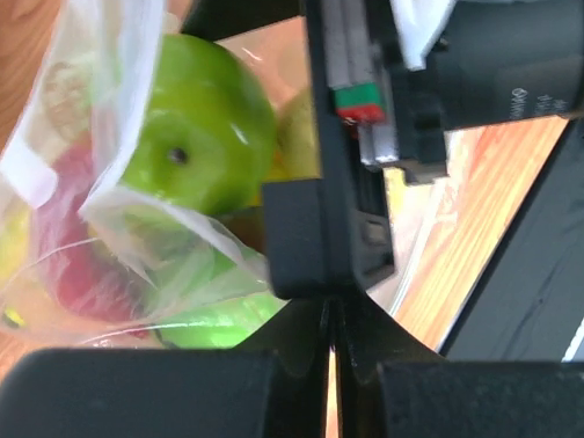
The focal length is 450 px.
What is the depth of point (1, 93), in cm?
24.3
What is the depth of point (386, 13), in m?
0.081
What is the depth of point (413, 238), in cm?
34.9
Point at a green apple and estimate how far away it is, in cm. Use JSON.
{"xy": [204, 152], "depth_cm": 16.8}
